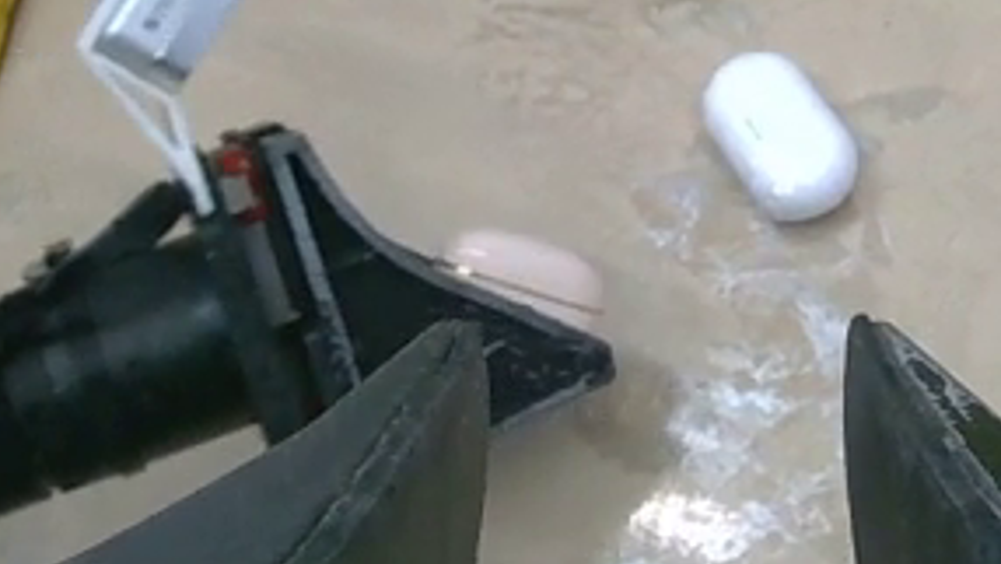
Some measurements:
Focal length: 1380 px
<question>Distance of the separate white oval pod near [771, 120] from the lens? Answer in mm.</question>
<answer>Approximately 468 mm.</answer>
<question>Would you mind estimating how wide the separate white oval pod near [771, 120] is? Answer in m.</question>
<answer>Approximately 0.038 m.</answer>
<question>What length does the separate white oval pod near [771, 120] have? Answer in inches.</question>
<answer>Approximately 2.5 in.</answer>
